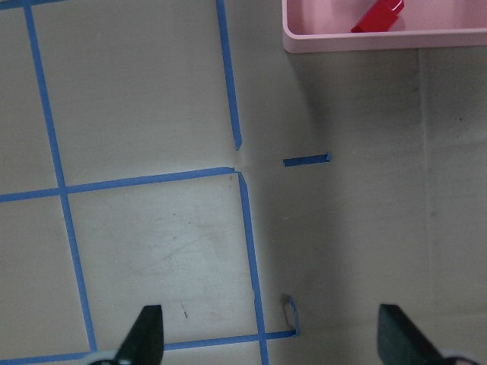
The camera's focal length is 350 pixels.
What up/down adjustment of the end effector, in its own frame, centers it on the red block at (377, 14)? Up: 22.2 centimeters.
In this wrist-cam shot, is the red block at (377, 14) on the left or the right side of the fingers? Right.
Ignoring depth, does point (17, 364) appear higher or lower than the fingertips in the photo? Lower.
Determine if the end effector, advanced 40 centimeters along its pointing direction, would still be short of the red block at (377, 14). Nope.
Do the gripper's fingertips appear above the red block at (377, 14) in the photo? Nope.
